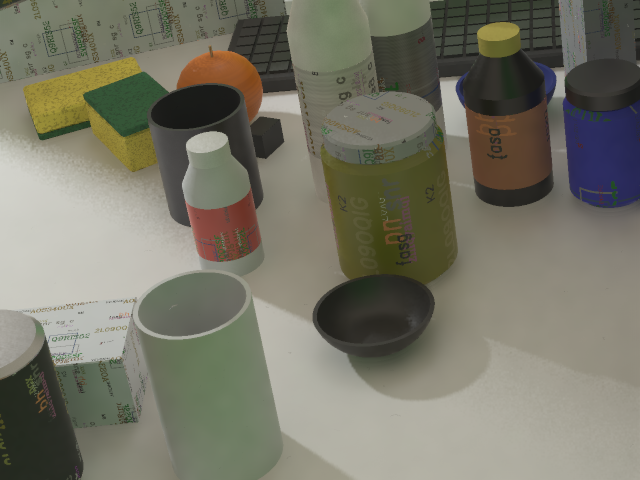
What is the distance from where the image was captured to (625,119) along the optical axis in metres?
1.135

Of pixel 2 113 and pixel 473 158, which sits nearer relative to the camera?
pixel 473 158

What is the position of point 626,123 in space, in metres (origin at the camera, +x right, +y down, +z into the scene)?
(0.214, -0.081, 1.136)

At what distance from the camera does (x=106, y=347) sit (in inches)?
40.81

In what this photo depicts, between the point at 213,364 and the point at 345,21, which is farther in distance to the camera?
the point at 345,21

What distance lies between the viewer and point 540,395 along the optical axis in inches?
39.83

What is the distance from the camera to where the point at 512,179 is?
118.8cm

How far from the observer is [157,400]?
0.967m

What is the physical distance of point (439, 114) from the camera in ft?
4.143

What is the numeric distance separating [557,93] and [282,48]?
0.849 feet

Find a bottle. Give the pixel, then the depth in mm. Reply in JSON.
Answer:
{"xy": [221, 207], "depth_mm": 1146}

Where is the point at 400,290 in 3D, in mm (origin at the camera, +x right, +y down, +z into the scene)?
(54, 34, 1102)

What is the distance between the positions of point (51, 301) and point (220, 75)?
0.826ft

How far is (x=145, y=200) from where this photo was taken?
1.292 meters

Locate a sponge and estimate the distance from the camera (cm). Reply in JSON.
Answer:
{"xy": [125, 118], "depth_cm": 132.9}

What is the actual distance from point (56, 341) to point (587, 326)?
13.58 inches

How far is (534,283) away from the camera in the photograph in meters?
1.114

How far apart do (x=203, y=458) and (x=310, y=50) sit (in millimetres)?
338

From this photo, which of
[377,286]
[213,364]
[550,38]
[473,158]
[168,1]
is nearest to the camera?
[213,364]
